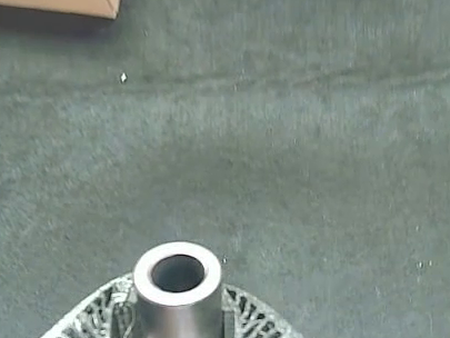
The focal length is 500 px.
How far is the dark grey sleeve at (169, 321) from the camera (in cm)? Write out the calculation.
True size ≈ 2.1 cm
Endpoints: (136, 321), (223, 321)
Size in the image = 223 - 136 = 87 px
Depth = focal length · true size / size in the image = 500 · 2.1 / 87 = 12.1 cm
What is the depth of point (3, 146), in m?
0.323
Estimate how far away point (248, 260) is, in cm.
29.4
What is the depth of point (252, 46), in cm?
30.9
